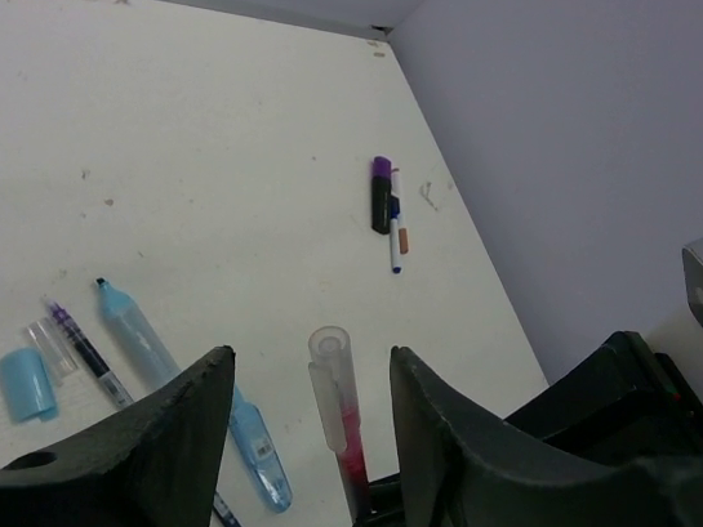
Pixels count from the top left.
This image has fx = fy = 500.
(1) How far off is the spot at pixel (568, 76) from whoever took this picture? Roughly is fine. Say it as you would aloud.
Solution: seventy centimetres
(2) The spot at pixel (523, 7) closer than 30 centimetres to the lens? Write 1 for yes and 0 for no.
Solution: 0
(3) Has the spot at pixel (413, 130) got more than 100 centimetres of space between it and the camera? Write 1 for yes and 0 for no.
Solution: 0
(4) Now determine: the spot at pixel (428, 81) or the spot at pixel (396, 215), which is farther from the camera?
Solution: the spot at pixel (428, 81)
(5) Please report the distance between the lens and the spot at pixel (594, 347). Roughly is fine. Say it as you would aloud.
Solution: seventy-five centimetres
(6) Distance of the spot at pixel (529, 391) from the lens? Roughly is fine. Say it as you would aloud.
Solution: seventy-one centimetres
